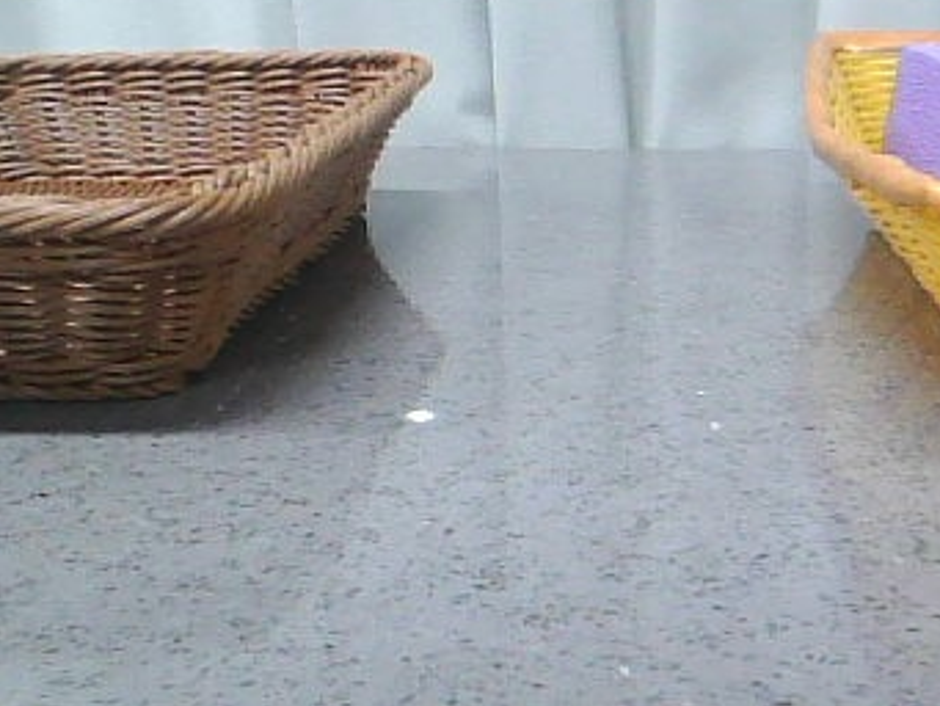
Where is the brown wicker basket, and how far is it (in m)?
(42, 224), 0.350 m
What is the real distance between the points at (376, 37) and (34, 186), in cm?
24.3
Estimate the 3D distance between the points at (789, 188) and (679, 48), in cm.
11.2
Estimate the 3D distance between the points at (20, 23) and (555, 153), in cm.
33.5
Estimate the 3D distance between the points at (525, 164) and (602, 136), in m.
0.051
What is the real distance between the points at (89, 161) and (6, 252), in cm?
34.1
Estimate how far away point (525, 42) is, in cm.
80.8
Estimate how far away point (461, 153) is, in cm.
84.3
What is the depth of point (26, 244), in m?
0.356
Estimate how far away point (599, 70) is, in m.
0.818
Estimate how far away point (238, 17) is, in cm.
82.8
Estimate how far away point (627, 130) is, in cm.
84.5
